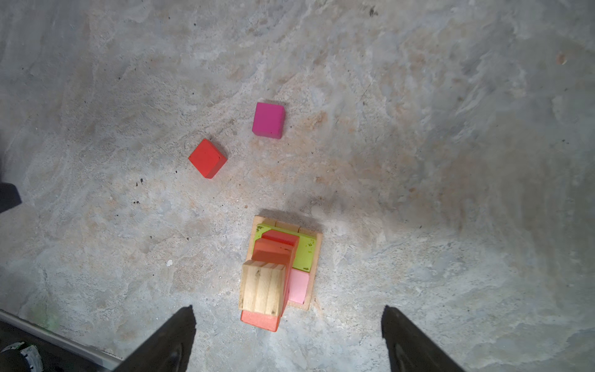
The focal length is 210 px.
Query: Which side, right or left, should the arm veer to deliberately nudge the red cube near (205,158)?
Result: left
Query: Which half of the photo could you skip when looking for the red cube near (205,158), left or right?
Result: right
